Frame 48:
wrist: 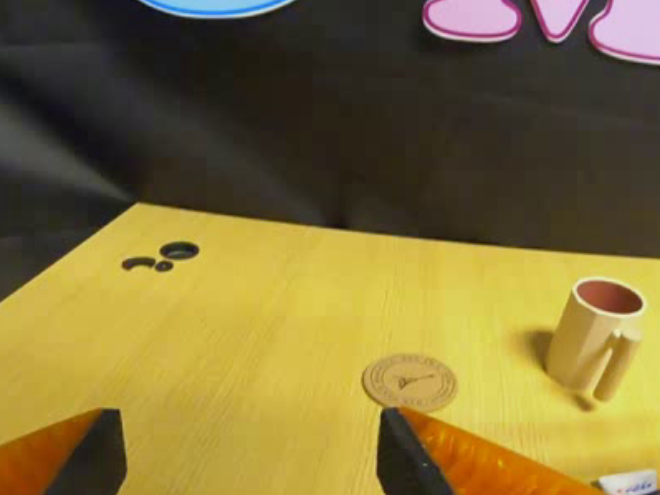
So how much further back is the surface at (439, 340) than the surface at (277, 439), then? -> 138 millimeters
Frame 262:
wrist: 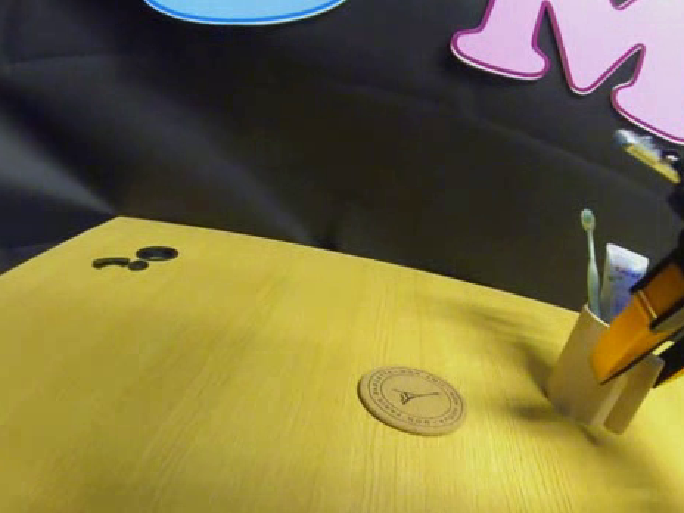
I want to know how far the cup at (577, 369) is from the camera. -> 365 millimeters
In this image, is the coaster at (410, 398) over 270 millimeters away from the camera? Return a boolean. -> true
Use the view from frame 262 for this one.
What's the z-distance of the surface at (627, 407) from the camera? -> 330 millimeters
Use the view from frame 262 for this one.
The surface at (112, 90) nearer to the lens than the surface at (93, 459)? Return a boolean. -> false
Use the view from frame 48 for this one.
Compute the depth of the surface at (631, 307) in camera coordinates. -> 446 millimeters
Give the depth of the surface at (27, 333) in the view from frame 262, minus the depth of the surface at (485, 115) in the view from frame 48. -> -299 millimeters
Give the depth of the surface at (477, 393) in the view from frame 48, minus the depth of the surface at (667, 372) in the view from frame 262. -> 146 millimeters
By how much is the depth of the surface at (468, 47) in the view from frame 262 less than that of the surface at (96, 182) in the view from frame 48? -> 217 millimeters
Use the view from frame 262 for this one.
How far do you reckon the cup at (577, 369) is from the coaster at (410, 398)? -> 155 millimeters
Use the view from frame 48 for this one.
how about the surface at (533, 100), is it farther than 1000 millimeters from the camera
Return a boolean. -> false
